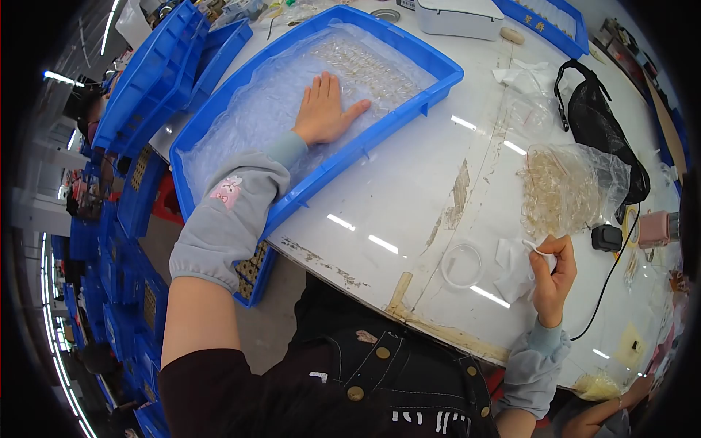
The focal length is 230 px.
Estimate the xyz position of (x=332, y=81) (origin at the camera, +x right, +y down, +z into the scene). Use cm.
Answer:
(-4.6, -28.0, 37.0)

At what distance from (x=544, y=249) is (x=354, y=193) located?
0.295 meters

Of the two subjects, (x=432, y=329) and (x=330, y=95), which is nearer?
(x=432, y=329)

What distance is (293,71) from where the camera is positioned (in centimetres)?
38.8

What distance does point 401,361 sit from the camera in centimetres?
21.9

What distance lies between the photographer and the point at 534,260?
0.720 ft

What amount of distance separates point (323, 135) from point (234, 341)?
12.03 inches

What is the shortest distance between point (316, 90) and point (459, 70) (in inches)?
10.33

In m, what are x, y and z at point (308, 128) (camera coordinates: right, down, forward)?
(-0.073, -0.147, 0.314)

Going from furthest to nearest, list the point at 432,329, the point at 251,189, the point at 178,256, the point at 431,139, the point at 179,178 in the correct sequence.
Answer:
the point at 179,178 → the point at 431,139 → the point at 432,329 → the point at 251,189 → the point at 178,256

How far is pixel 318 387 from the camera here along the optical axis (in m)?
0.160

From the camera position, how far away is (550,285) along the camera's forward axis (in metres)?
0.192

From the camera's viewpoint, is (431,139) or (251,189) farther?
(431,139)

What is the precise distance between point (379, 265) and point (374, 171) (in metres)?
0.148

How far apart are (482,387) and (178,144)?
755mm

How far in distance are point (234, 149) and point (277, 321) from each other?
1168 millimetres

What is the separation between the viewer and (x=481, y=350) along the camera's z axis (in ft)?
0.937

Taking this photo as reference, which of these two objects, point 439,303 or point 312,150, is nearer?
point 439,303

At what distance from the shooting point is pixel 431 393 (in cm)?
18.1

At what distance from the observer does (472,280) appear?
29.8 centimetres

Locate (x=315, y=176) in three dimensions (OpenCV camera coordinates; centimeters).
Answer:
(-5.4, -6.5, 28.9)

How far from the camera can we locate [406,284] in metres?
0.323

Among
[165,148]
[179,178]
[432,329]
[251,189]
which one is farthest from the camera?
[165,148]
